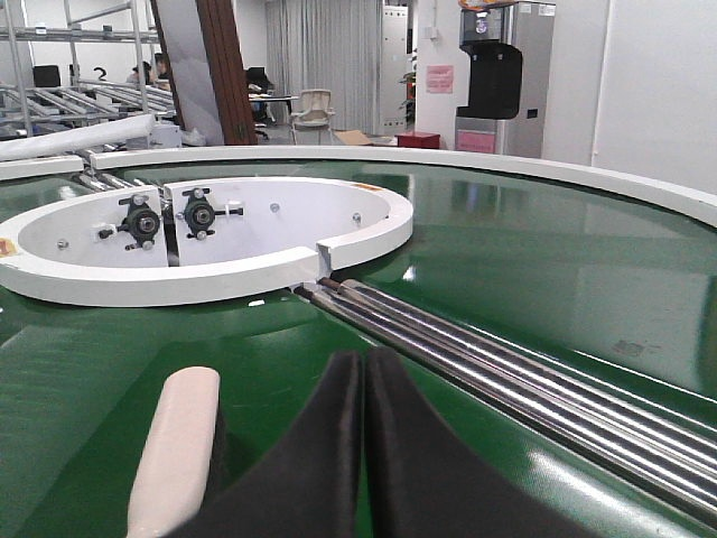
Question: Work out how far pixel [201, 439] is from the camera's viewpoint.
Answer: 31.7 cm

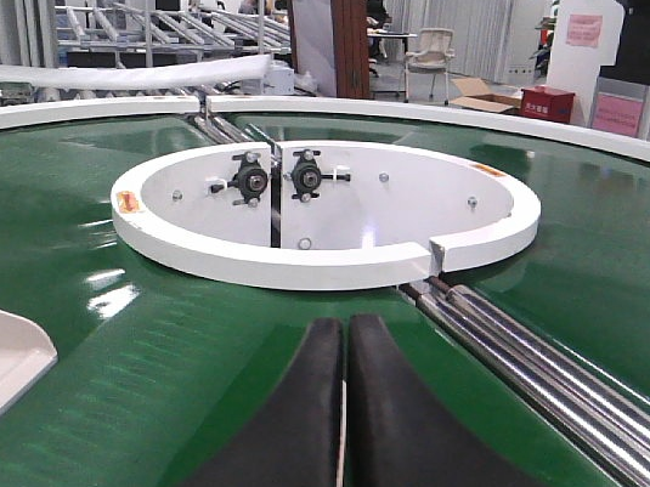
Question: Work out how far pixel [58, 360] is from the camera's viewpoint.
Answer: 54.3 cm

